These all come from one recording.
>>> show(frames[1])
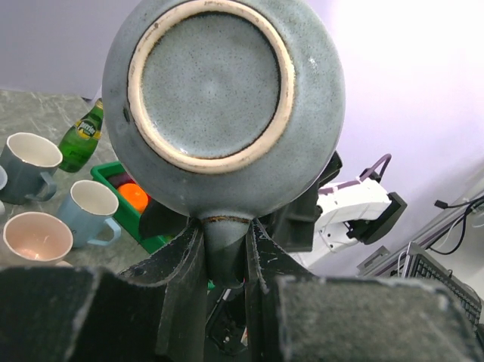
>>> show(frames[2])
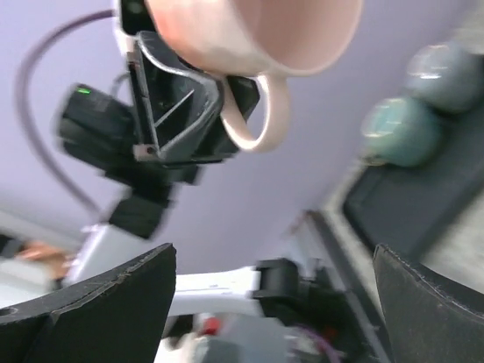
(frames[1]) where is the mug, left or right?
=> left
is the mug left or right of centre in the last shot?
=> right
